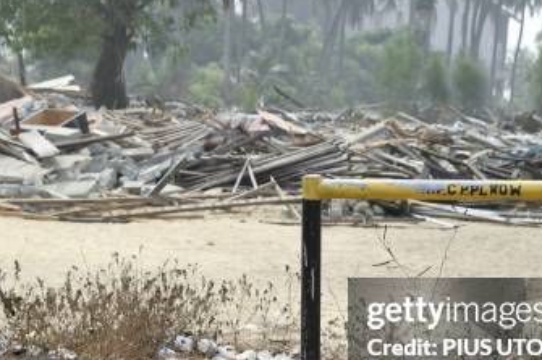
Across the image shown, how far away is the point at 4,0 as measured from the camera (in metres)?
27.1

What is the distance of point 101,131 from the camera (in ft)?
65.3

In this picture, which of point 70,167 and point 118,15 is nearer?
point 70,167

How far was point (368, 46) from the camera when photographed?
67052 millimetres

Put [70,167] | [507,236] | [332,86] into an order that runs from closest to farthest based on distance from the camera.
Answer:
[507,236]
[70,167]
[332,86]

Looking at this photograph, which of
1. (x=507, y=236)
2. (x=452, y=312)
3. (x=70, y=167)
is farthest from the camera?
(x=70, y=167)

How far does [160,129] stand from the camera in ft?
66.2

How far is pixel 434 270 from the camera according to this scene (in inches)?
445

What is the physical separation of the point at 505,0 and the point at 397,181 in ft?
227

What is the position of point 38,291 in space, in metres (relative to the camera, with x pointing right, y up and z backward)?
(-1.79, -0.86, -8.63)

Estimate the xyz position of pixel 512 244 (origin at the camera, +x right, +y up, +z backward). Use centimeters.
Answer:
(276, -74, -1290)

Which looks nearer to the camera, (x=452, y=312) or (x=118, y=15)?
(x=452, y=312)

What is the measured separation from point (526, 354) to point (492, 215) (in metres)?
10.3

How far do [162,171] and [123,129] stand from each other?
3469 mm

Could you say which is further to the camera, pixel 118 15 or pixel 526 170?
pixel 118 15

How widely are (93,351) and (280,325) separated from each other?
1820mm

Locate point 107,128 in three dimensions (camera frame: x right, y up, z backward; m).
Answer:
(-2.94, 0.93, -20.32)

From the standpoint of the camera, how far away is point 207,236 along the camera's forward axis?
12760mm

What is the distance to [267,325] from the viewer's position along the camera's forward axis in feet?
24.7

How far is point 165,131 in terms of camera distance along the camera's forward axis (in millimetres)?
20036

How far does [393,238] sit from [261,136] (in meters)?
5.67

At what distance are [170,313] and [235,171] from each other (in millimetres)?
9967

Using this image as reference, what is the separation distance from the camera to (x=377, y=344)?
14.6ft
